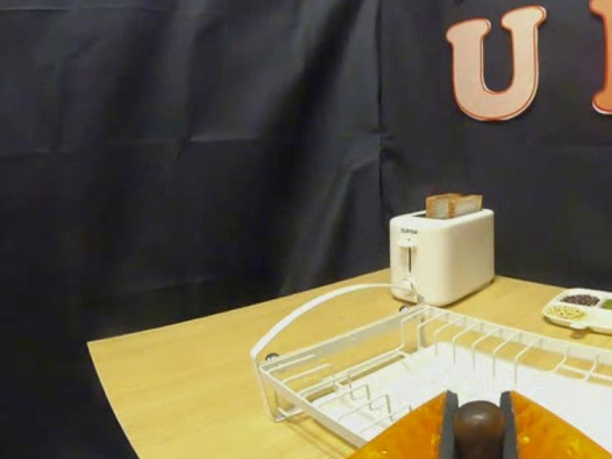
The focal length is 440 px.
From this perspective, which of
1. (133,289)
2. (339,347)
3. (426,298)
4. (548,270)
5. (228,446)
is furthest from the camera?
(133,289)

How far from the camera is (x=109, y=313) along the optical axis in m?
0.98

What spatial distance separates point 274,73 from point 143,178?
47.1cm

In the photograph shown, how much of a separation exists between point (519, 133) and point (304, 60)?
2.146 feet

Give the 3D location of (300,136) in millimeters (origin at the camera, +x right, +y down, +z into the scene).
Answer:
(-26, -288, 1185)

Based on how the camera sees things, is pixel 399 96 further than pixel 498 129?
Yes

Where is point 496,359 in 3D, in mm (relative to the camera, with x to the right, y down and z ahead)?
(212, 180, 455)

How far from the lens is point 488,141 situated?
3.068 ft

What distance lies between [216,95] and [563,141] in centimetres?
84.0

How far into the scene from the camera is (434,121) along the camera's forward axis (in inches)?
42.76

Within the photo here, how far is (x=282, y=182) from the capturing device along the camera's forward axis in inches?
46.22

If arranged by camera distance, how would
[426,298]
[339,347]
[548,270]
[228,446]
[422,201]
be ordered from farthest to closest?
[422,201], [548,270], [426,298], [339,347], [228,446]

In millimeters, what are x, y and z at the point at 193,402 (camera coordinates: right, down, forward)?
(-148, 220, 461)

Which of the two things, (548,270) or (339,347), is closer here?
(339,347)

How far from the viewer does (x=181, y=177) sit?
1.04 meters

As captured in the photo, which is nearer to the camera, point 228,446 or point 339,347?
point 228,446

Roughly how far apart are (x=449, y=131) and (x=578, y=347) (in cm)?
82.5

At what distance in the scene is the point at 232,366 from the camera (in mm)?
547

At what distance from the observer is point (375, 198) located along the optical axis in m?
1.23

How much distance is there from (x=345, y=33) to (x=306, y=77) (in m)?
0.22

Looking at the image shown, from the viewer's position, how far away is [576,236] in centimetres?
75.1

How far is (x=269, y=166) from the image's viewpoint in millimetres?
1148

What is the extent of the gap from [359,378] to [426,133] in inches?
33.61
